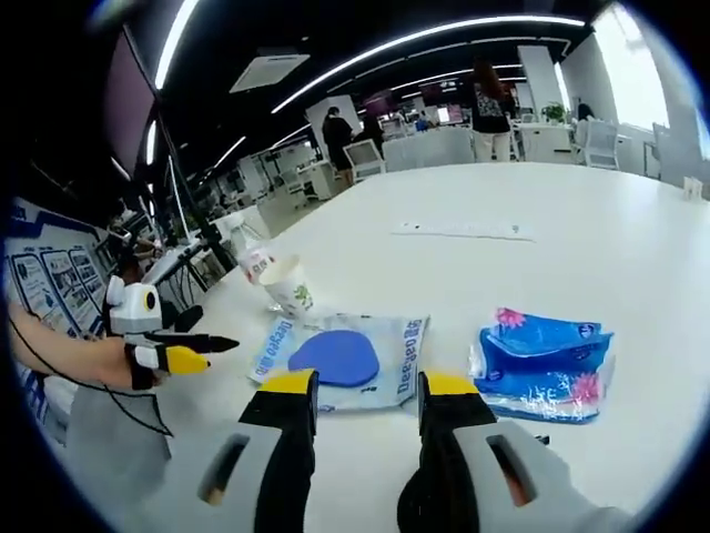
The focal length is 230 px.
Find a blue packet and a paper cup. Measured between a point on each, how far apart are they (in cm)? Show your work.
Blue packet: pixel (521, 333), depth: about 18.9 cm
Paper cup: pixel (292, 291), depth: about 30.4 cm
Offset across the image: about 25.6 cm
Depth offset = 30.4 - 18.9 = 11.5 cm
Total distance = sqrt(offset across the image^2 + depth offset^2) = sqrt(25.6^2 + 11.5^2) = 28.1 cm
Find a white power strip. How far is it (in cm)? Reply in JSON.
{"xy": [508, 232], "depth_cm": 35.0}
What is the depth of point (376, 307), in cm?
31.1
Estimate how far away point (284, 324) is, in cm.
30.7
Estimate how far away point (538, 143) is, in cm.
175.4
